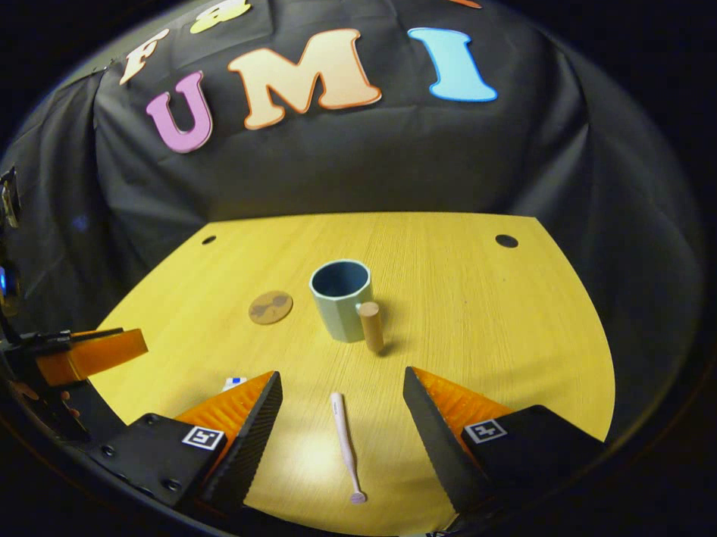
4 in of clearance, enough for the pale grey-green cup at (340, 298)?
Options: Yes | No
Yes
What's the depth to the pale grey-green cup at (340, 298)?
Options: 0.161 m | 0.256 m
0.256 m
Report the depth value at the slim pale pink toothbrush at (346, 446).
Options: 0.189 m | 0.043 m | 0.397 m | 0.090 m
0.189 m
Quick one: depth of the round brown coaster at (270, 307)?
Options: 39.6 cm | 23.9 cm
39.6 cm
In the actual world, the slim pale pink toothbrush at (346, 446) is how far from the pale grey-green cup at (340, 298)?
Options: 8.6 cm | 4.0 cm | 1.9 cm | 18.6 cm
18.6 cm
